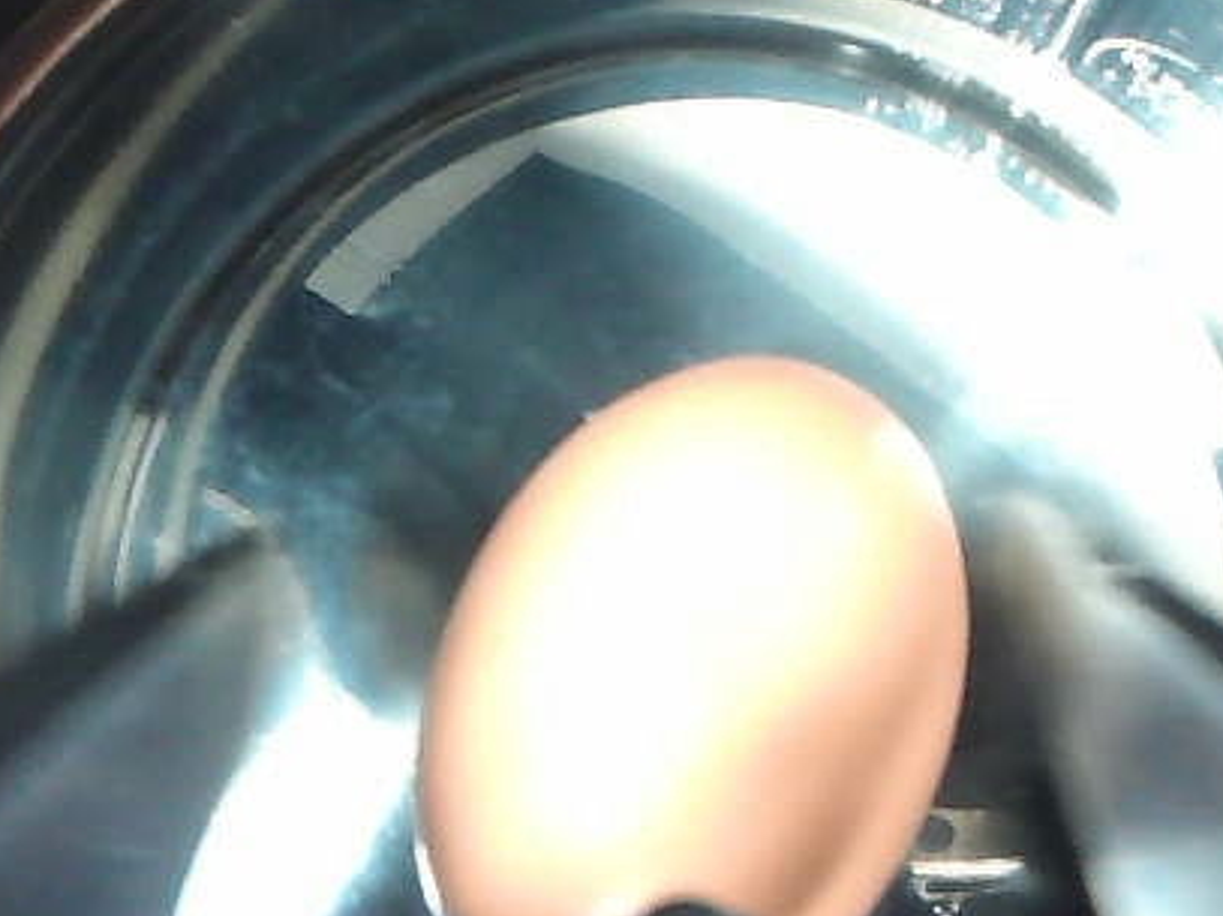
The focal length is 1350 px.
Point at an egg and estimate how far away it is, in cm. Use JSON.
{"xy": [695, 695], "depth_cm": 10.1}
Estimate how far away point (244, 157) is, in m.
0.160
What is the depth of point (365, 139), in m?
0.167
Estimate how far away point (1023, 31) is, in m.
0.158
